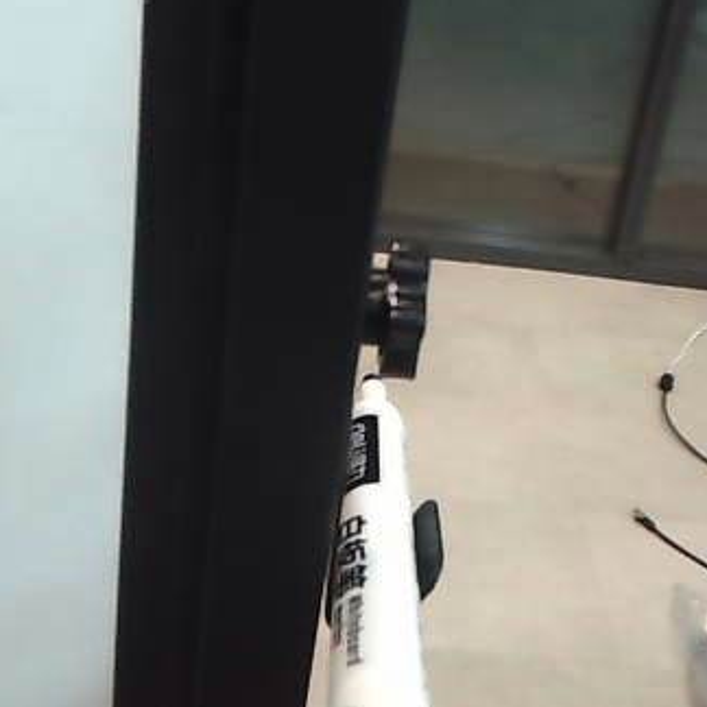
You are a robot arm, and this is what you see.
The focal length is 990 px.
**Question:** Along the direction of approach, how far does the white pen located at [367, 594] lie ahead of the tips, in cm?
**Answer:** About 4.7 cm.

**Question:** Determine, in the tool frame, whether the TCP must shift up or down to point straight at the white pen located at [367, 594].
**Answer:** Down.

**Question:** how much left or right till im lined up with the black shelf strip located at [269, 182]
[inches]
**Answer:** Left by 0.5 in.

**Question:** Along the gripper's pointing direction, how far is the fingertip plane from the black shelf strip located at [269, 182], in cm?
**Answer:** About 5.8 cm.

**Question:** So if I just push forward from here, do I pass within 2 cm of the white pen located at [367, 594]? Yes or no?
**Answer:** No.

